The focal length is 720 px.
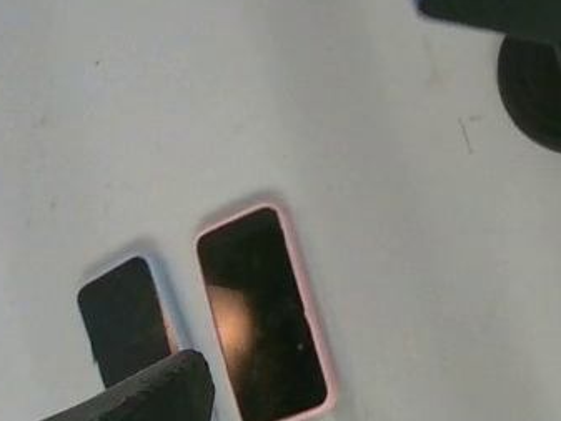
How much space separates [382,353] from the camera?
47.0 cm

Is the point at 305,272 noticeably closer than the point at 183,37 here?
Yes

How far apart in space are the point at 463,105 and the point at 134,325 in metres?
0.286

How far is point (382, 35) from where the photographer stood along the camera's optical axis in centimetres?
51.4

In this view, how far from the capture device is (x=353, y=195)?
50.1 centimetres

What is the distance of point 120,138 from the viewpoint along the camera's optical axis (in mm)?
602

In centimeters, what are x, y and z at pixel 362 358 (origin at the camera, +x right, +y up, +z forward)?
(5.5, -10.0, 47.6)

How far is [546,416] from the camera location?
0.413 metres

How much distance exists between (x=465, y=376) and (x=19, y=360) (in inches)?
14.23

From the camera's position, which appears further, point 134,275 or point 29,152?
point 29,152

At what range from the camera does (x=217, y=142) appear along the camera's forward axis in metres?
0.561

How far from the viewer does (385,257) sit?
48.2 centimetres

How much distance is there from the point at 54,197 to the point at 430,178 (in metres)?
0.313

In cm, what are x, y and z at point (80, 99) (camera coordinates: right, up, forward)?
(-15.6, 8.8, 62.8)

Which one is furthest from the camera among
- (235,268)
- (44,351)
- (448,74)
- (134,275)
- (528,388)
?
(44,351)

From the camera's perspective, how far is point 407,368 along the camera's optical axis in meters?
0.460

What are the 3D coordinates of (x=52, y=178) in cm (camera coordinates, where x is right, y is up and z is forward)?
(-17.8, 2.4, 62.6)

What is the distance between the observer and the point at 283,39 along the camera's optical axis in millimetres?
551

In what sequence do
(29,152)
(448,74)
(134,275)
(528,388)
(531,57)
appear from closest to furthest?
(528,388)
(531,57)
(448,74)
(134,275)
(29,152)

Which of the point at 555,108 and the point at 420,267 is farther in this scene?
the point at 420,267

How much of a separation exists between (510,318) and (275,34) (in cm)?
27.4

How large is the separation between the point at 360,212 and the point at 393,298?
0.214 ft

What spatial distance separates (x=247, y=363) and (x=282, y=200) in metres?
0.118
